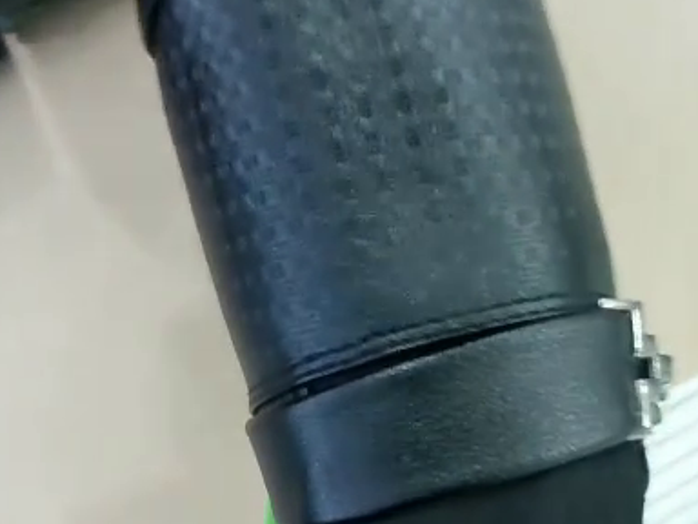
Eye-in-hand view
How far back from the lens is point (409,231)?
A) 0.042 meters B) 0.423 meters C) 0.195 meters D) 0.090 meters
D
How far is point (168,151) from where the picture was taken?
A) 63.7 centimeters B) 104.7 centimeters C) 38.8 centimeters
C
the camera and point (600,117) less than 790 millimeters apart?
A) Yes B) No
A
